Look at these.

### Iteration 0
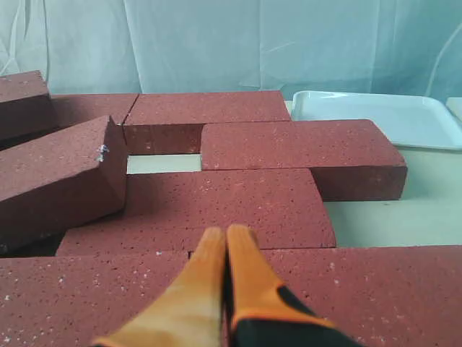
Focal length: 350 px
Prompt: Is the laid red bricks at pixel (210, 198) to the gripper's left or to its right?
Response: left

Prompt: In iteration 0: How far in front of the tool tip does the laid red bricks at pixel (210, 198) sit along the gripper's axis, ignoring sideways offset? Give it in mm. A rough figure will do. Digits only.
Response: 219


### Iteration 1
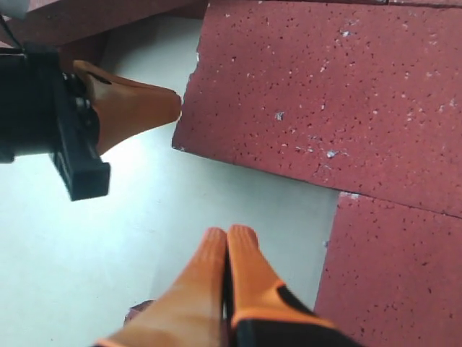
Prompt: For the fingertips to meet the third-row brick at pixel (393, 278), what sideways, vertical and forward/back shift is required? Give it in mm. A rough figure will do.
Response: right 94, down 62 and forward 64


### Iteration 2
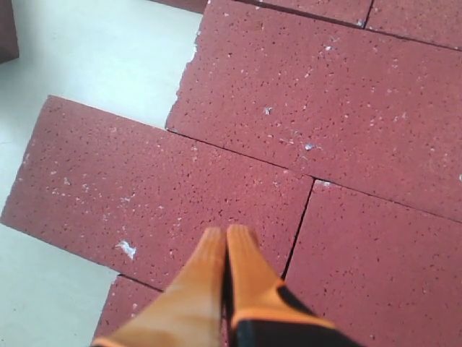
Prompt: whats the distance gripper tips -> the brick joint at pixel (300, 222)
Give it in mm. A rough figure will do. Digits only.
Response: 154

